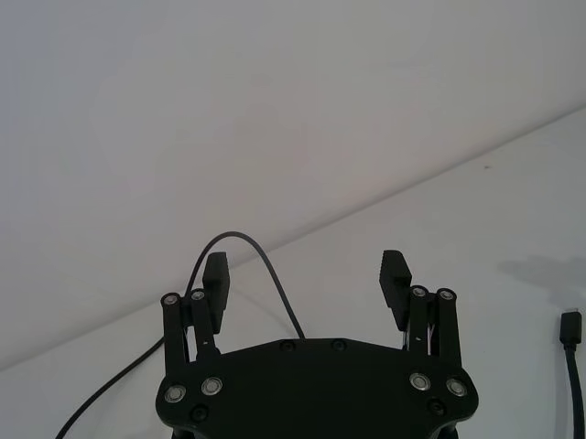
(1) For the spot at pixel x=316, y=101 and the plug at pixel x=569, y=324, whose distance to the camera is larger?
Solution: It would be the spot at pixel x=316, y=101.
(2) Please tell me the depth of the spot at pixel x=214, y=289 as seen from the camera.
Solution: The camera is 15.3cm from the spot at pixel x=214, y=289.
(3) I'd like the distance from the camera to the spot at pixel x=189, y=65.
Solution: Close to 30.1cm.
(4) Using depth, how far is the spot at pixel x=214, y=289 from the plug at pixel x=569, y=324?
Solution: My estimate is 27.3cm.
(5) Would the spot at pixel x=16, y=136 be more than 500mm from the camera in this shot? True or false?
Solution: False.
